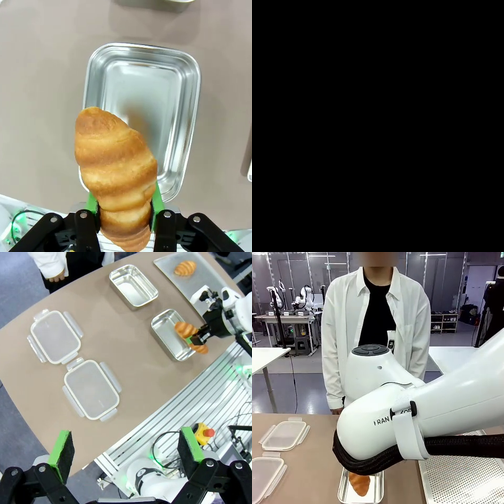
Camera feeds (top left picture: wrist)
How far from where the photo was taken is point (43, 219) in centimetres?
9.1

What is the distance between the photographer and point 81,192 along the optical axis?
0.30m

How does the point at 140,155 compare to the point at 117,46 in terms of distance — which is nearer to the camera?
the point at 140,155

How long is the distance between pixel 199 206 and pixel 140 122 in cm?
17.8

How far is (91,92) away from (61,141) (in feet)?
0.35

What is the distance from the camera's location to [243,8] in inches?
8.59

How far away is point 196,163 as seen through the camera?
27.4 cm

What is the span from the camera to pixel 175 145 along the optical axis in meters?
0.26

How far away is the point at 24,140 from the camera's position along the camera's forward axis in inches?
11.35

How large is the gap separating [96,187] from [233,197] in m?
0.28

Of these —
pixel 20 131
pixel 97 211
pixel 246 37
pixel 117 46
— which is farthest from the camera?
pixel 20 131

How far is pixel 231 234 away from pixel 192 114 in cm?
47.7

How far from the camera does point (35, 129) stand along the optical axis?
0.28m

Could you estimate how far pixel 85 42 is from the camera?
252 millimetres

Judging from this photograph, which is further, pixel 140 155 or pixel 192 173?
pixel 192 173

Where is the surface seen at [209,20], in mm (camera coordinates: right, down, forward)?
(121, -155, 230)

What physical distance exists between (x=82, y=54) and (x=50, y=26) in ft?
0.25

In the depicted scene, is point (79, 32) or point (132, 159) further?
point (79, 32)

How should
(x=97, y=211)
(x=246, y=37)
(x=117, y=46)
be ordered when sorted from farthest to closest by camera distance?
(x=246, y=37) → (x=117, y=46) → (x=97, y=211)

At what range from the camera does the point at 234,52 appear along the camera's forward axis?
0.775 ft

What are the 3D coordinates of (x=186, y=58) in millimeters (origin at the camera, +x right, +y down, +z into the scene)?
(66, -75, 193)

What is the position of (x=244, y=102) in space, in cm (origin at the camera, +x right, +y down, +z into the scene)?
(18.0, -3.6, 24.9)

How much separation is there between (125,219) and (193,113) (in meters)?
0.14
